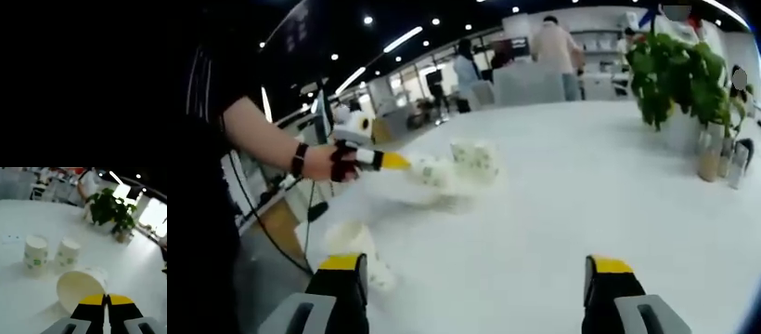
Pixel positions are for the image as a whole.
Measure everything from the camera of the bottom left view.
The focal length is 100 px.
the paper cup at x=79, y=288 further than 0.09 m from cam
Yes.
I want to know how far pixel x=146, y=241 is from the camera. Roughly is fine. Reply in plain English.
The estimated depth of pixel x=146, y=241 from the camera is 1.23 m.
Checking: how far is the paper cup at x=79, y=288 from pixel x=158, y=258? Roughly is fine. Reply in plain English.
The distance separating the paper cup at x=79, y=288 and pixel x=158, y=258 is roughly 0.96 m.
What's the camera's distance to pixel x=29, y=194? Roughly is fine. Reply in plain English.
The distance between the lens and pixel x=29, y=194 is 1.96 m.
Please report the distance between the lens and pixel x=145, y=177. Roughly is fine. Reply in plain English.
Pixel x=145, y=177 is at a depth of 2.82 m.
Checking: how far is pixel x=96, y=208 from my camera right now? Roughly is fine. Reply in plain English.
In this image, the depth of pixel x=96, y=208 is roughly 0.61 m.
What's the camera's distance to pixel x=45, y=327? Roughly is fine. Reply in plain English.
The camera is separated from pixel x=45, y=327 by 0.14 m.
